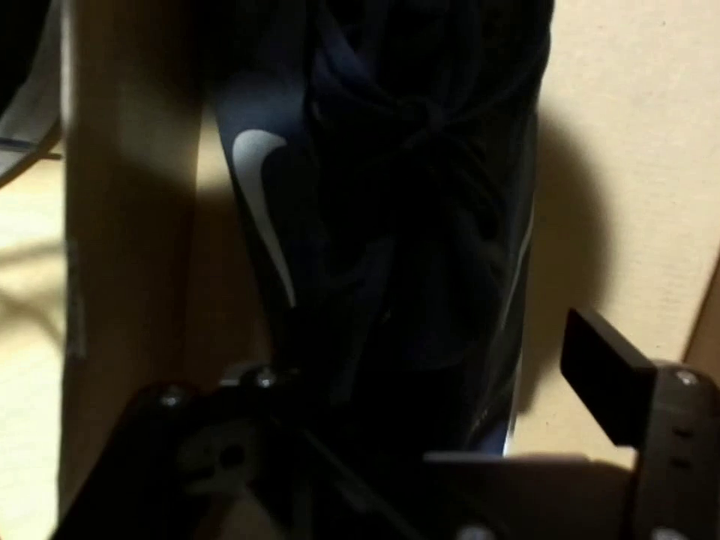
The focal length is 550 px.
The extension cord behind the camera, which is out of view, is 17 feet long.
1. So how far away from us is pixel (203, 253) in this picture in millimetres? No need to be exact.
240
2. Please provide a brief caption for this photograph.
A dark item bearing a pale logo lies in a cardboard box beneath a black gripper.
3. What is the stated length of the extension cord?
17 feet
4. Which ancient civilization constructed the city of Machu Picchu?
The Inca civilization
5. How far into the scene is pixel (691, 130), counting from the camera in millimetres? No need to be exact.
233
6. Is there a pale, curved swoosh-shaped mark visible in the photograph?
Yes, there is.
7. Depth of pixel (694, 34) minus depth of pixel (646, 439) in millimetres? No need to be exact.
128
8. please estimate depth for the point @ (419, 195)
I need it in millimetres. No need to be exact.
138
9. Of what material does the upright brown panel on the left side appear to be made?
Cardboard
